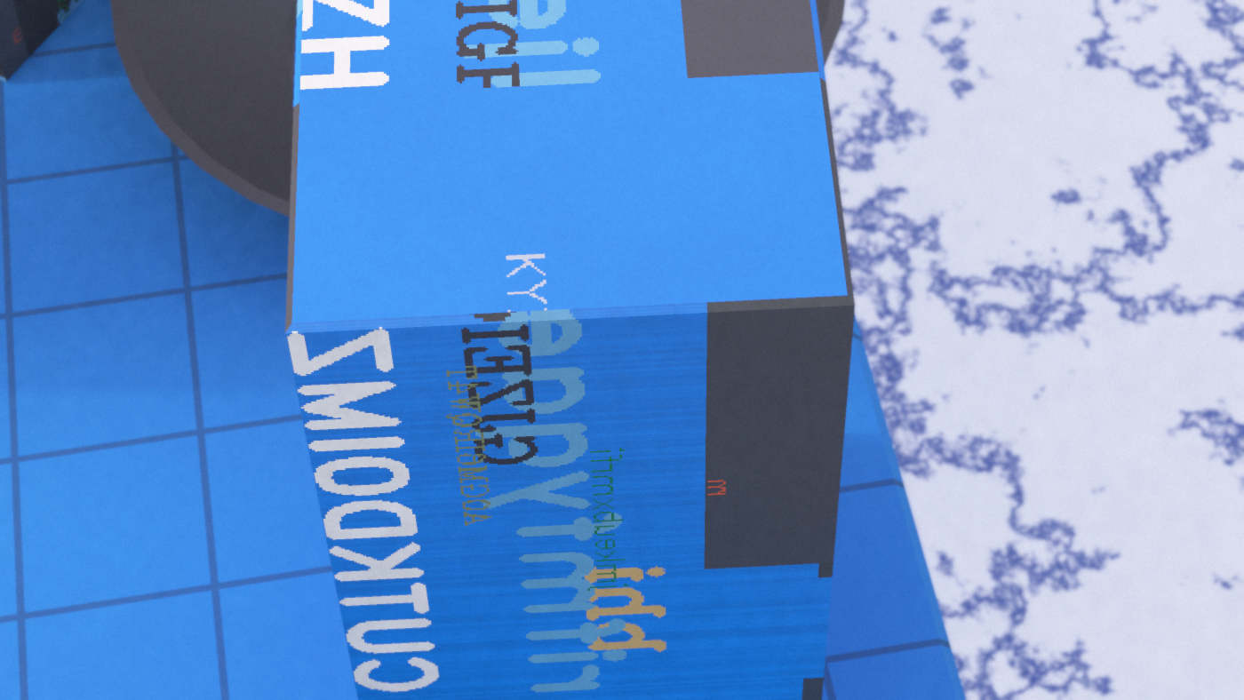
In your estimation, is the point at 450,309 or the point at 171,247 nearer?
the point at 450,309

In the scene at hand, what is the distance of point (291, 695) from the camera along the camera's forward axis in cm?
44.1

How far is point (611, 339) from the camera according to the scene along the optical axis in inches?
11.38

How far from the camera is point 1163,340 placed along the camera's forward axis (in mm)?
1424

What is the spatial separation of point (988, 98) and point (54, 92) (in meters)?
1.06

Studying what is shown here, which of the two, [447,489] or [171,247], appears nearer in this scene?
[447,489]

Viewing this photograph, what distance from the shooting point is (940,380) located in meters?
1.41

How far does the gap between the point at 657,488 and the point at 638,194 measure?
3.8 centimetres

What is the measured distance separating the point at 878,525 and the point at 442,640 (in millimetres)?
139

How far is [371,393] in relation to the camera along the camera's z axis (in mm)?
295

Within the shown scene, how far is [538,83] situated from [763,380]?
4.4 cm

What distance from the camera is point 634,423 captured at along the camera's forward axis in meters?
0.30

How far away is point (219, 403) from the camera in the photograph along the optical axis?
478 mm

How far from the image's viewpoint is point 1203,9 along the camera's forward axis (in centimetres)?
157.4

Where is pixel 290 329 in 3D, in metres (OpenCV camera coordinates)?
(-0.036, -0.002, 0.285)

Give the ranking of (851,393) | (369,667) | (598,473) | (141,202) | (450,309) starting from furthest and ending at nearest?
1. (141,202)
2. (851,393)
3. (369,667)
4. (598,473)
5. (450,309)

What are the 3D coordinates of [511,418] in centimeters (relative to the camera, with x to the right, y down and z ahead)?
(-1.3, 0.8, 30.0)

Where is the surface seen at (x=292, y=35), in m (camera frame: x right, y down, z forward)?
(-0.066, -0.063, 0.528)

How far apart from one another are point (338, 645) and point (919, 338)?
1.01m

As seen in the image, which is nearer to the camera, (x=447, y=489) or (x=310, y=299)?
(x=310, y=299)

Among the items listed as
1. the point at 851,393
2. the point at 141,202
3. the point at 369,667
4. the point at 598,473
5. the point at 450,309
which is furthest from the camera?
the point at 141,202

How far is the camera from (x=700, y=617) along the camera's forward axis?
0.34 metres

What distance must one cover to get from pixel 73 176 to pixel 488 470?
0.748 ft
